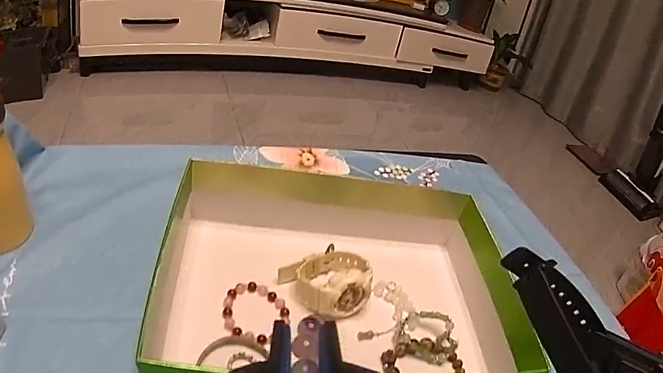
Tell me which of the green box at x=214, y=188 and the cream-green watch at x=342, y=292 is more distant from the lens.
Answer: The farther one is the green box.
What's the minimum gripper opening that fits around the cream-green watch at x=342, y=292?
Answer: The cream-green watch at x=342, y=292: about 6.5 centimetres.
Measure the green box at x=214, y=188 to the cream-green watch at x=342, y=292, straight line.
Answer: Around 15.1 centimetres.
